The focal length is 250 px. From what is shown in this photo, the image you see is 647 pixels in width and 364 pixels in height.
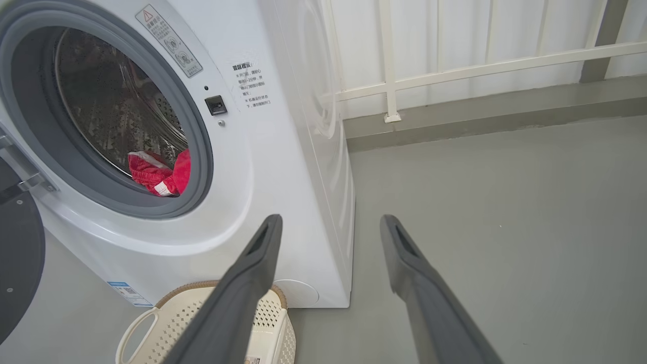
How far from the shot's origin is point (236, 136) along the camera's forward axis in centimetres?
33.0

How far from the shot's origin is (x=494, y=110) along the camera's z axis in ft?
3.344

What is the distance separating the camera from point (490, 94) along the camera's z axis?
1.161m

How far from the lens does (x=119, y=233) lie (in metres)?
0.494

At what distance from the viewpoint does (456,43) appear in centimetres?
101.8

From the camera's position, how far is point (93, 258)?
0.539 metres

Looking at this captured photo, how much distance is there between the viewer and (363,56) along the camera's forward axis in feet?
3.631

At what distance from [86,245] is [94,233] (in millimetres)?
58

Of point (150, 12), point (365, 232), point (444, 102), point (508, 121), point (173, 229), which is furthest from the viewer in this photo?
point (444, 102)

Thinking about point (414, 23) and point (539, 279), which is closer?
point (539, 279)

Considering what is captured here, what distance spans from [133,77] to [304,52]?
591 millimetres

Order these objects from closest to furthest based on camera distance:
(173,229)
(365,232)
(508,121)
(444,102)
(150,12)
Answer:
1. (150,12)
2. (173,229)
3. (365,232)
4. (508,121)
5. (444,102)

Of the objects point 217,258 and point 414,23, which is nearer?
point 217,258

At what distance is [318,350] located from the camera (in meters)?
0.500

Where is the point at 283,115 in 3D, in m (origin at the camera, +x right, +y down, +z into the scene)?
(-0.044, -0.100, 0.287)

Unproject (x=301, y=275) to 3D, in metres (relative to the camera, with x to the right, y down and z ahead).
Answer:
(-0.039, 0.138, 0.472)

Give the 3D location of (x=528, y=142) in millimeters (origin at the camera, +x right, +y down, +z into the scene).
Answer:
(776, -225, 904)

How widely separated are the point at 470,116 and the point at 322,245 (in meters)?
0.979

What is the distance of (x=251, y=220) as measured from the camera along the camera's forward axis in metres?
0.397

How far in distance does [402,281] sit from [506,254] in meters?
0.643

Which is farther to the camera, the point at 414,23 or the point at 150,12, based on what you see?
the point at 414,23

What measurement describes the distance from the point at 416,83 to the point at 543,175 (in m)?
0.643

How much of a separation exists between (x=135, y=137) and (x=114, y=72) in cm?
16.6
